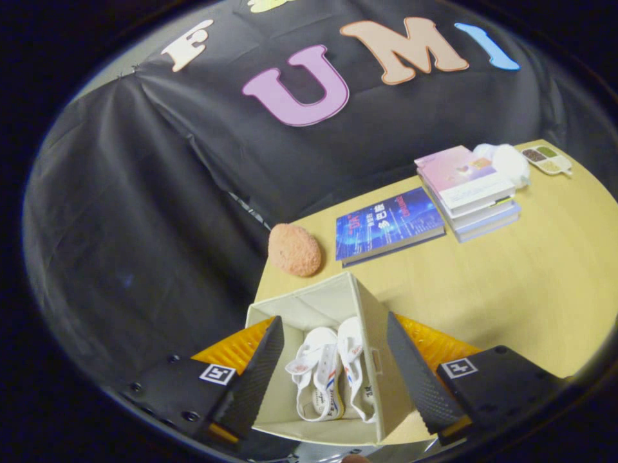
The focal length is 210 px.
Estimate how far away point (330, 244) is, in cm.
59.2
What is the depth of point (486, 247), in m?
0.363
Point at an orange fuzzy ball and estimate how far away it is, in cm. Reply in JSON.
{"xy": [294, 249], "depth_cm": 52.2}
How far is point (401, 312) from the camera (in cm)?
36.6
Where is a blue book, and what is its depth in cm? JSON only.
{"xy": [388, 225], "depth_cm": 49.4}
